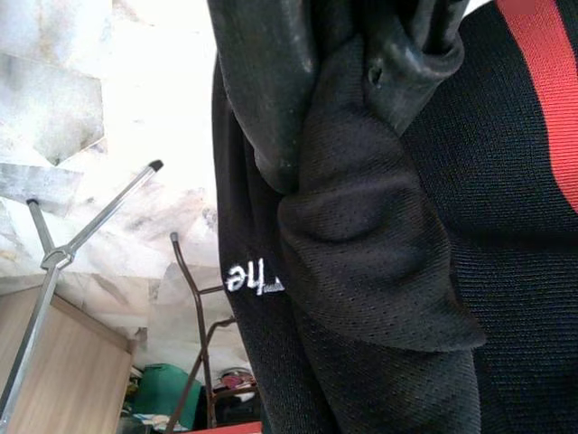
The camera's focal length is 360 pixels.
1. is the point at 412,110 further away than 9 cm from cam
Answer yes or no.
no
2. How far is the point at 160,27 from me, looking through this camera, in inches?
30.8 in
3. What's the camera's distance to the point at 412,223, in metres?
0.058 m
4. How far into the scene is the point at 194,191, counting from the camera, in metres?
1.097 m
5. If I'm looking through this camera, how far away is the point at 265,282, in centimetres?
10.0 cm
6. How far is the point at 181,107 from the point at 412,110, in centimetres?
93.8 cm
